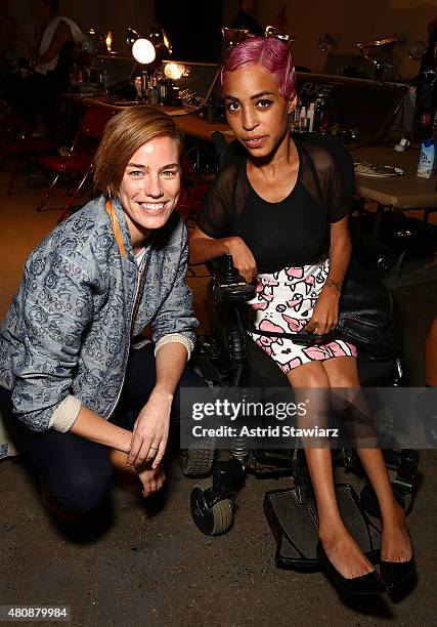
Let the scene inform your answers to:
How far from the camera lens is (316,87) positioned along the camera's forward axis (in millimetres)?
4953

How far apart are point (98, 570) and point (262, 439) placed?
661 millimetres

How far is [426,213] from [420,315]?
985 millimetres

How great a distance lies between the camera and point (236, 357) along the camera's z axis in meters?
1.71

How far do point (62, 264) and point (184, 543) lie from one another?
3.41 ft

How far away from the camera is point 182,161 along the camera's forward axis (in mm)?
1659

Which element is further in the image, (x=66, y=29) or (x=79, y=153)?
(x=66, y=29)

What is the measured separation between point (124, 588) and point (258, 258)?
1.16 meters

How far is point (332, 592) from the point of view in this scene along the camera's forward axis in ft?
5.63

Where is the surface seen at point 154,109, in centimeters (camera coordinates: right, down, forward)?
(-17, -55, 152)

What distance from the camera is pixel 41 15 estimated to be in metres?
6.91

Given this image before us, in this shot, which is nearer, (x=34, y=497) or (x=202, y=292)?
(x=34, y=497)

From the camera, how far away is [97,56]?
7.20 metres

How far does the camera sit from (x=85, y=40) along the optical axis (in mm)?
6891

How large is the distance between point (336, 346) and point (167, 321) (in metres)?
0.59

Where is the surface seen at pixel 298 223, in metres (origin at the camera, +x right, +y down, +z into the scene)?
(0.28, -0.31, 1.95)

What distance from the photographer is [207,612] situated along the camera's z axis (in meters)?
1.64

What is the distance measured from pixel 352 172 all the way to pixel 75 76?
20.9ft

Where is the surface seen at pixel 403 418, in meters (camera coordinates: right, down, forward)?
(0.84, 0.47, 2.53)

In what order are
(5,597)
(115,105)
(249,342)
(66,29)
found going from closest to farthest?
(5,597) → (249,342) → (115,105) → (66,29)

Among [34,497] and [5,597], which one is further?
[34,497]

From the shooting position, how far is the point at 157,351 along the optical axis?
6.17ft

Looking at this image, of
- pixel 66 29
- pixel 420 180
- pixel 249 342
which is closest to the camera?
pixel 249 342
